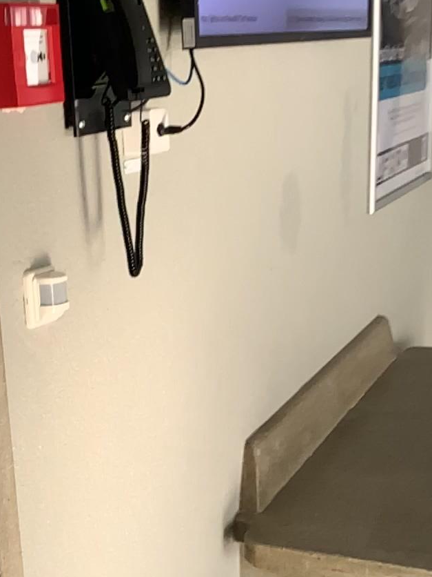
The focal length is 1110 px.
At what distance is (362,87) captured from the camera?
3.38 m

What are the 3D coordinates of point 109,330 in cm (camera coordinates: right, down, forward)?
(-18, 7, 191)

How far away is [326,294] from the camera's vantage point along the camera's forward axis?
3.19m

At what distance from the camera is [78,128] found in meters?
1.71

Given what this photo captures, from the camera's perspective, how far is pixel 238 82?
2.45m

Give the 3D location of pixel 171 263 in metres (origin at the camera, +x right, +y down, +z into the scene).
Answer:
(-0.09, -0.05, 2.14)

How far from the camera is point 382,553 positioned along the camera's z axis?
2.31 m

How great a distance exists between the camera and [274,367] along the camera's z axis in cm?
279

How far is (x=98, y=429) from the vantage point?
189cm

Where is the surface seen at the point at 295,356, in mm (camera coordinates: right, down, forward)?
(210, 181, 2952)

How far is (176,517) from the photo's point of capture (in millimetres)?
2228

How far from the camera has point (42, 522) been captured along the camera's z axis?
1.71m
